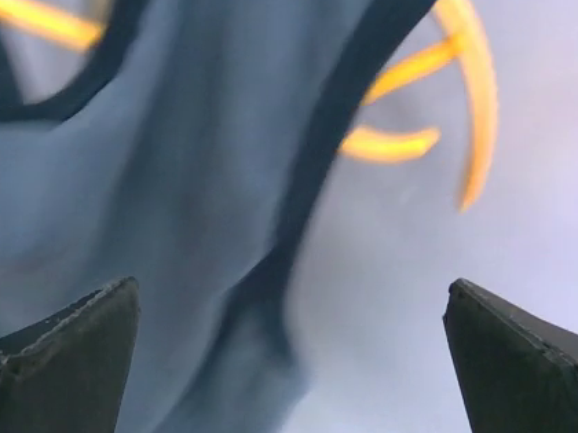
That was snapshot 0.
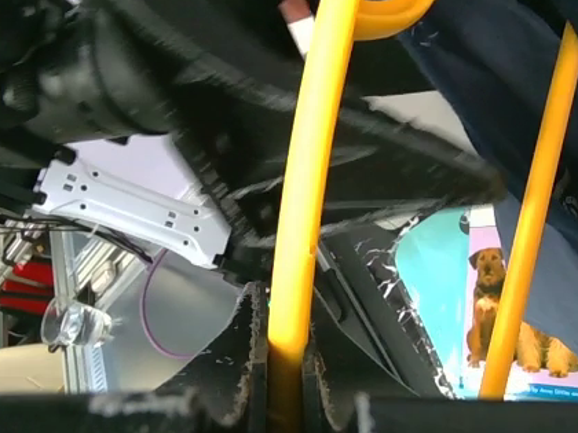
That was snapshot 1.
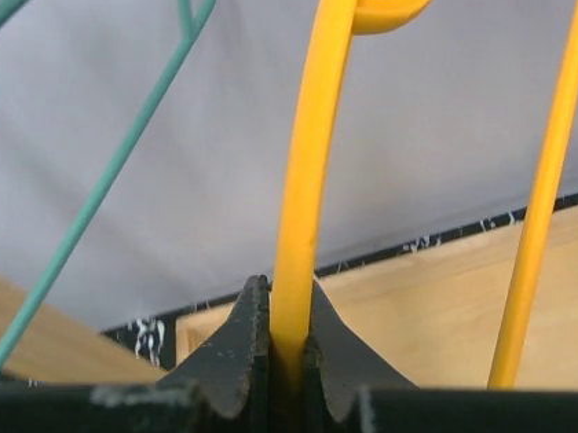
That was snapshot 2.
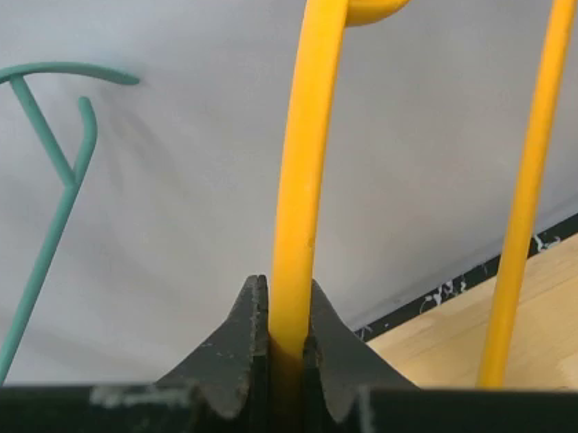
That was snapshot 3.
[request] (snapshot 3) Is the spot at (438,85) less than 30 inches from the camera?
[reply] Yes.
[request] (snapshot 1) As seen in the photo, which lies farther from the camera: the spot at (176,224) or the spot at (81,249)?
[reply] The spot at (81,249).
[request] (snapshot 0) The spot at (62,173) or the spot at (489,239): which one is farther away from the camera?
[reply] The spot at (489,239).
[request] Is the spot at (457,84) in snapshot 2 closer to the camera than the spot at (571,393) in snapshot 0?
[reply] No.
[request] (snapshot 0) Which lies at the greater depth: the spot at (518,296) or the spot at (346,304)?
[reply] The spot at (346,304).
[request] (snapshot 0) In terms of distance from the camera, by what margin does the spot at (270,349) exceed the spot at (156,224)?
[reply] 3.2 inches.
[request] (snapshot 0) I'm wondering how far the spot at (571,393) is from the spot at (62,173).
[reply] 5.7 inches.
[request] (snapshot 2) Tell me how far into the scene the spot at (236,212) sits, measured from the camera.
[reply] 21.7 inches.
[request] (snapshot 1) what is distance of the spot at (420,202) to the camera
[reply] 6.4 inches.
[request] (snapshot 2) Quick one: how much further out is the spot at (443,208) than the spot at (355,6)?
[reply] 20.2 inches.
